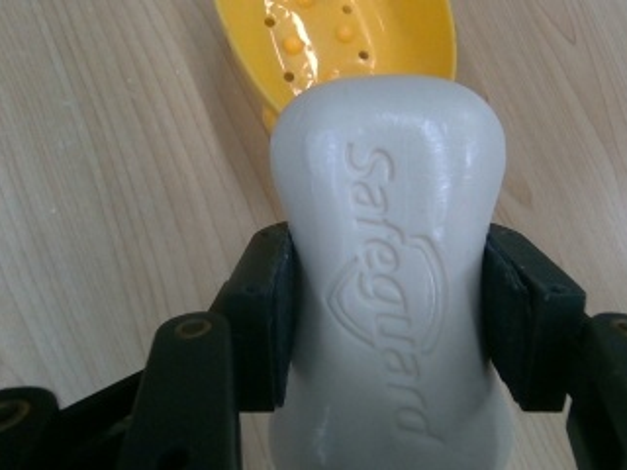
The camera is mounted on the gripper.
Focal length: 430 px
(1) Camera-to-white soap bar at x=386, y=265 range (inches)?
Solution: Around 3.1in
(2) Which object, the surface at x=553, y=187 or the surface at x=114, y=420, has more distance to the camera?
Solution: The surface at x=553, y=187
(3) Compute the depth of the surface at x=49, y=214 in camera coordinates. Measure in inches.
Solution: Around 6.9in
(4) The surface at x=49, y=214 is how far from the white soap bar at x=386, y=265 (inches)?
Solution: Around 5.9in
